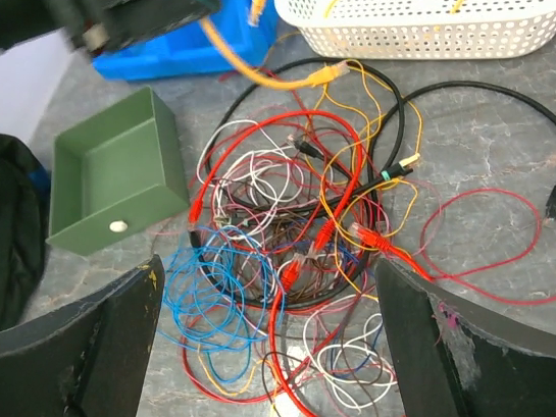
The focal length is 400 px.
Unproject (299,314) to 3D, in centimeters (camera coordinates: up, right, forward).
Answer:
(-11.2, 2.3, 41.9)

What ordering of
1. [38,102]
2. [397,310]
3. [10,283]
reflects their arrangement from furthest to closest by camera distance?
[38,102], [10,283], [397,310]

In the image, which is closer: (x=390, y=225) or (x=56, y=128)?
(x=390, y=225)

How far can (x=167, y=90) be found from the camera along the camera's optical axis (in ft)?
2.17

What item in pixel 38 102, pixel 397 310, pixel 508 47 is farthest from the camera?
pixel 38 102

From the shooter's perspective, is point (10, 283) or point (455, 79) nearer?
point (455, 79)

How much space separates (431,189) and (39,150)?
2.214 feet

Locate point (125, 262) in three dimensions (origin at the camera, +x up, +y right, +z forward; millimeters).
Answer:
(-74, -206, 538)

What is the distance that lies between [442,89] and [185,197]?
1.145ft

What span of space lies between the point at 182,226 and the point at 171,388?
0.654 ft

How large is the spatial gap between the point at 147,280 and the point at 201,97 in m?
0.54

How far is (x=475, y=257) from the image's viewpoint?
15.21 inches

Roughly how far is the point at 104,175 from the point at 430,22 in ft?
1.65

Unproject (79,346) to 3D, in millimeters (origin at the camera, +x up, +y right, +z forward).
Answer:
(-29, -43, 84)

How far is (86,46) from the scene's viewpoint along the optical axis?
0.22 meters

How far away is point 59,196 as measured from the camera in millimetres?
573

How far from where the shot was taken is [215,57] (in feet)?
1.90

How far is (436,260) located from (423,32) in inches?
9.84

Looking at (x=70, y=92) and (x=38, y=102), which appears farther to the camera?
(x=38, y=102)

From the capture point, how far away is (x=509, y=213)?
15.44 inches

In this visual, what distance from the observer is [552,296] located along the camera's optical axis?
351 millimetres

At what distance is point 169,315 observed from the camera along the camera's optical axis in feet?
1.57

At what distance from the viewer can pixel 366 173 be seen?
0.47 meters
